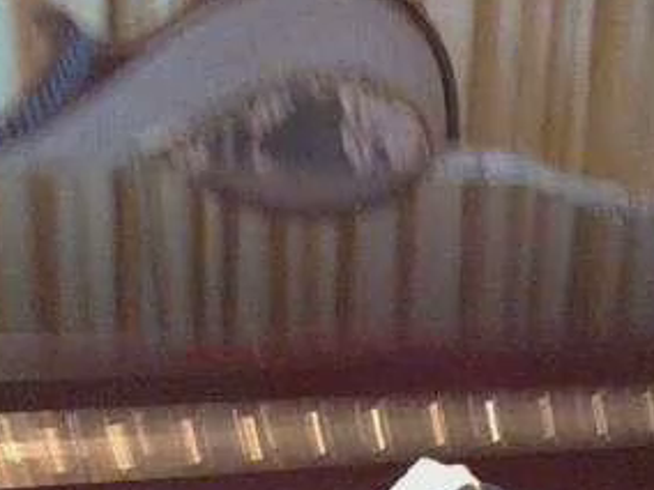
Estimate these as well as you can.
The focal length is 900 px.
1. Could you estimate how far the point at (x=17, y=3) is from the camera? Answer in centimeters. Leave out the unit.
227.1
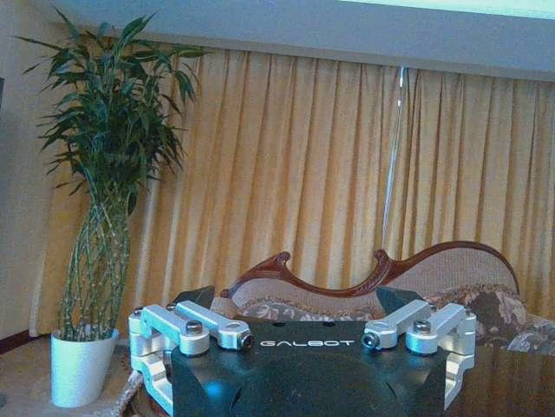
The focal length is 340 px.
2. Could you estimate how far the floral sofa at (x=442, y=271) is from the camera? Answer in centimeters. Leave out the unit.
190.2
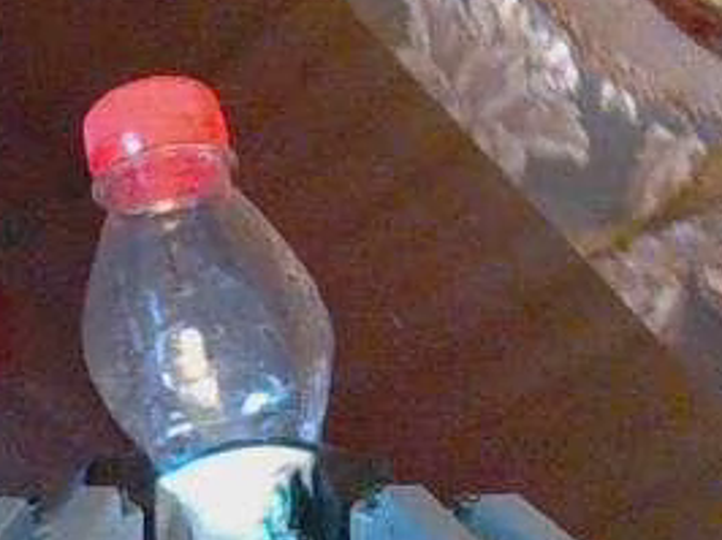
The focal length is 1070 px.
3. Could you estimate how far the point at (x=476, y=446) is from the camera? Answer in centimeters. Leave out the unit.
37.7
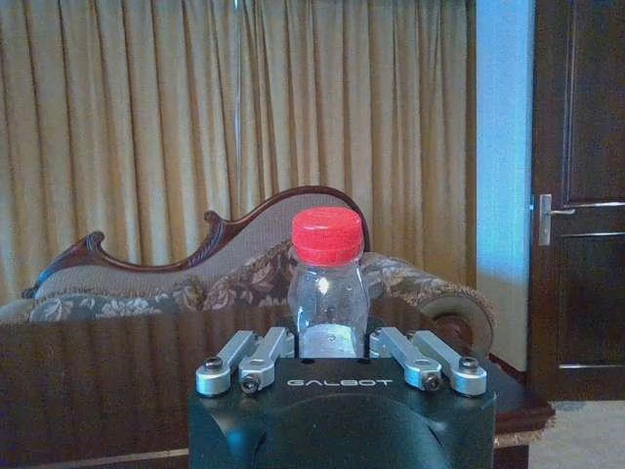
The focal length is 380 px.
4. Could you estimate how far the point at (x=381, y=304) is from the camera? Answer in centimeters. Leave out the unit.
79.4
